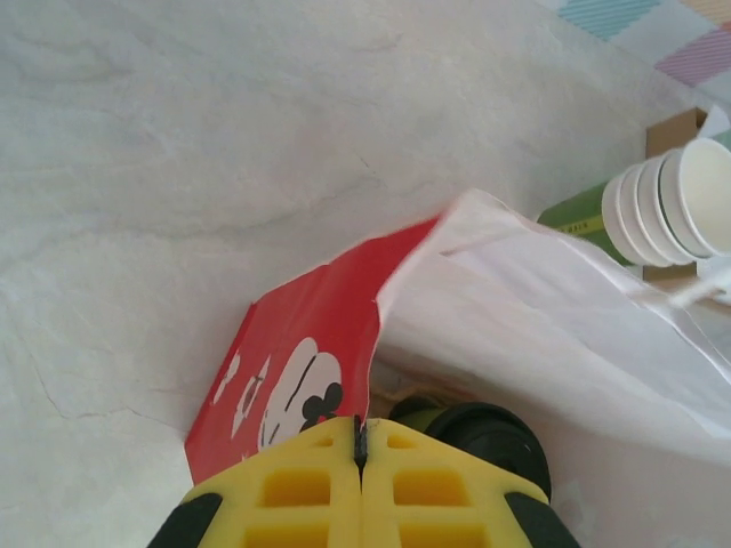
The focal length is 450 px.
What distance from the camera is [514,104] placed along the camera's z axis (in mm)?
473

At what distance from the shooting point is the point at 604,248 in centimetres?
37.3

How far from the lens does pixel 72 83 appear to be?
301 mm

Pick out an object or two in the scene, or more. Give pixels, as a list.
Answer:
- red-and-white paper carrier bag [308,343]

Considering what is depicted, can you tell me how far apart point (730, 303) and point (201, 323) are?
0.589 m

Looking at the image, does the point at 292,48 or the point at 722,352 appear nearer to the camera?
the point at 292,48

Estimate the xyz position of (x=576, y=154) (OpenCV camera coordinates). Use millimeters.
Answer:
(244, -136, 501)

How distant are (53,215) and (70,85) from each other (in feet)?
0.300

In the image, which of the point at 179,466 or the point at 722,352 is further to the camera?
the point at 722,352

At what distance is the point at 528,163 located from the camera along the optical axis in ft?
1.535

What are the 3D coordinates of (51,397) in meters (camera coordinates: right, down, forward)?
(-0.187, 0.075, 0.271)

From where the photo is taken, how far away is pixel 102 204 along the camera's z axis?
0.298 metres

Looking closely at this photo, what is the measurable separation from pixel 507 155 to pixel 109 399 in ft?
1.344

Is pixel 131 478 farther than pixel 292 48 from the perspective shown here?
No

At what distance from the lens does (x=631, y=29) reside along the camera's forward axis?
534 millimetres

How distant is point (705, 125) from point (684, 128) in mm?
22

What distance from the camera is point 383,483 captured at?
0.067m

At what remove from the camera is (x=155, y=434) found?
0.955 feet
